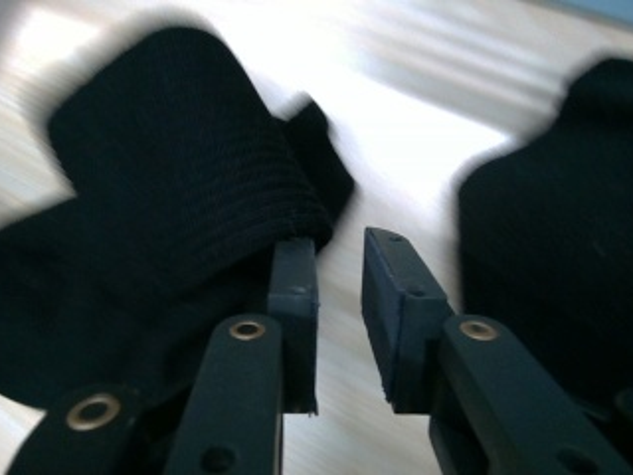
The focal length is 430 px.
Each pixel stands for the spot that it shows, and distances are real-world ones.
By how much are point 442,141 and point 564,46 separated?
0.161 feet

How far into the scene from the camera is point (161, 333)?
122 mm

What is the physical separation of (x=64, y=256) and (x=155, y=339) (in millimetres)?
43

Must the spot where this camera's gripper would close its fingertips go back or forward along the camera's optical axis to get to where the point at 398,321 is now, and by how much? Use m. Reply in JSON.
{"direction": "back", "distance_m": 0.037}

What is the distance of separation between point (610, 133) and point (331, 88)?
0.09 m

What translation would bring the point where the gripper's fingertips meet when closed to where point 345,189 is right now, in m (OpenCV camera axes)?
(0.004, -0.022, 0.028)

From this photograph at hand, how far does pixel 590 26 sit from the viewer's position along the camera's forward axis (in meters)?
0.14

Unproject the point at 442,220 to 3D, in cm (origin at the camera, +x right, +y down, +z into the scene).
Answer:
(3.9, -0.5, 13.5)

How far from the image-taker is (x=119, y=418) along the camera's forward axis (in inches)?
2.07

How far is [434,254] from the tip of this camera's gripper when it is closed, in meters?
0.04

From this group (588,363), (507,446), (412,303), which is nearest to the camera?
(507,446)

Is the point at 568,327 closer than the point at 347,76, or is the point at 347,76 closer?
the point at 568,327

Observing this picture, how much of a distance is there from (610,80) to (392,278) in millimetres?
105

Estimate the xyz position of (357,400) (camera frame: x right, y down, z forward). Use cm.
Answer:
(1.2, 4.9, 12.9)

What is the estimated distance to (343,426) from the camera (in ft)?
0.42

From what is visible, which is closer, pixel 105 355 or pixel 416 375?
pixel 416 375

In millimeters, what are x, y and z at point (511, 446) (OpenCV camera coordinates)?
(21, 23, 47)

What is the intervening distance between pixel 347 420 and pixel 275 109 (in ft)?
0.34

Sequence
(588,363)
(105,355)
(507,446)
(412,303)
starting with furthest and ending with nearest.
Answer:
1. (105,355)
2. (588,363)
3. (412,303)
4. (507,446)

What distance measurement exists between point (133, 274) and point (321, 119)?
77 millimetres

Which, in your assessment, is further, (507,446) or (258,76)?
(258,76)

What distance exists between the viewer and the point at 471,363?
0.06 metres

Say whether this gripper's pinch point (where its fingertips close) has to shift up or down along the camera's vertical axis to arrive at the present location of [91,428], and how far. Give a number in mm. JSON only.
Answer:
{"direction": "down", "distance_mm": 17}

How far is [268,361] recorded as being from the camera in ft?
0.20

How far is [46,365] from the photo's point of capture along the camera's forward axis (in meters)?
0.12

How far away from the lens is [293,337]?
0.245ft

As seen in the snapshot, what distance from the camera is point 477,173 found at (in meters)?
0.14
